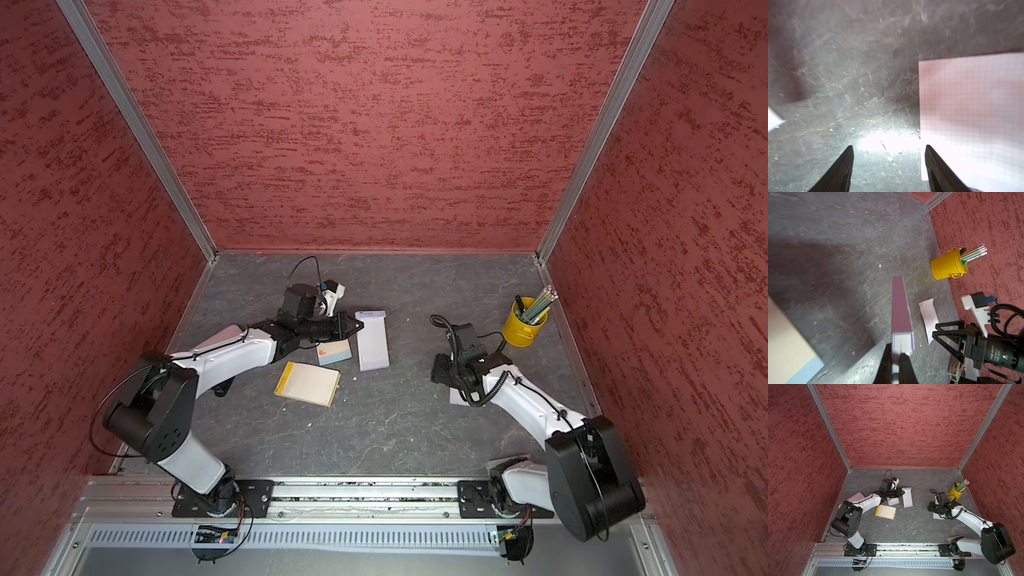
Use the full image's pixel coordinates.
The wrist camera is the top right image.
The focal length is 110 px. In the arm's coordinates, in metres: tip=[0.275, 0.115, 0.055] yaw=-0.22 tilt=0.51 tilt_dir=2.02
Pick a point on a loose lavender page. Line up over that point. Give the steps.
Loose lavender page: pixel (973, 120)
Going straight down, the gripper lands at: (900, 130)
Gap right in the image: about 0.074 m
Gap up in the image: about 0.020 m
Image right, in the arm's axes = (cos(yaw), sin(yaw)) = (cos(-0.22), sin(-0.22)) = (0.976, -0.218)
Image up, in the arm's axes = (-sin(yaw), cos(yaw)) = (0.218, 0.976)
Move = gap right * image right + gap up * image up = 0.074 * (0.976, -0.218) + 0.020 * (0.218, 0.976) = (0.077, 0.003) m
New position = tip + move = (0.275, 0.115) + (0.077, 0.003) = (0.352, 0.118) m
Distance to move = sqrt(0.077^2 + 0.003^2) = 0.077 m
Lined up before moving (within 0.02 m)? 0.077 >= 0.02, so no
